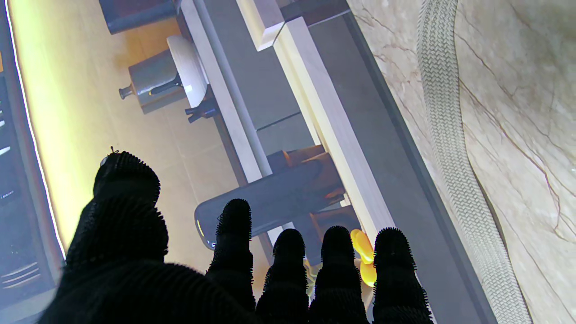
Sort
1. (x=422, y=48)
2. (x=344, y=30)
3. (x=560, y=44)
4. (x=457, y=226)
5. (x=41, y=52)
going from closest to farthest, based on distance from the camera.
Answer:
1. (x=560, y=44)
2. (x=422, y=48)
3. (x=457, y=226)
4. (x=344, y=30)
5. (x=41, y=52)

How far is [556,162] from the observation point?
0.582 feet

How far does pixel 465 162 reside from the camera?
286mm

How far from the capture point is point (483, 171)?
0.874ft

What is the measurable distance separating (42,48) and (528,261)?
0.844 meters

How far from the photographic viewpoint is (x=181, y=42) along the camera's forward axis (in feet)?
1.498

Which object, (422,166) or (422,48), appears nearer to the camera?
(422,48)

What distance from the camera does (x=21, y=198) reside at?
17.86 inches

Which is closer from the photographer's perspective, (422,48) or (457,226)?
(422,48)

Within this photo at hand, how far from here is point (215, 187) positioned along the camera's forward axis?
42.5 centimetres

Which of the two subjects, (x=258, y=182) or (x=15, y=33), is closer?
(x=258, y=182)

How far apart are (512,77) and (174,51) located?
0.487 m

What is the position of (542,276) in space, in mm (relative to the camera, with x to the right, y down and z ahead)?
(260, 106, 240)

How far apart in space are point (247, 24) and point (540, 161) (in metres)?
0.455

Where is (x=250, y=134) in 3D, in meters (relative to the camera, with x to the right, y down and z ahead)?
(-0.054, -0.062, 0.431)

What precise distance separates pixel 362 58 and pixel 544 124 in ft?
1.022

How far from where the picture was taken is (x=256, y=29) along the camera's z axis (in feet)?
1.471

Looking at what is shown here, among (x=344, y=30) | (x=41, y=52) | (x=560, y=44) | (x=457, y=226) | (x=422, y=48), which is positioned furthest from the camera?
(x=41, y=52)

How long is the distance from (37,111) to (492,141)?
72.1 centimetres

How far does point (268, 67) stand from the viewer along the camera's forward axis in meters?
0.441

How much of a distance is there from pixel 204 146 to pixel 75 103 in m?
0.269

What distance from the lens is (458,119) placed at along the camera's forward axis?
0.875 feet

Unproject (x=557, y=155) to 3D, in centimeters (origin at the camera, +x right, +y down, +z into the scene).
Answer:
(20.0, -1.1, 17.4)
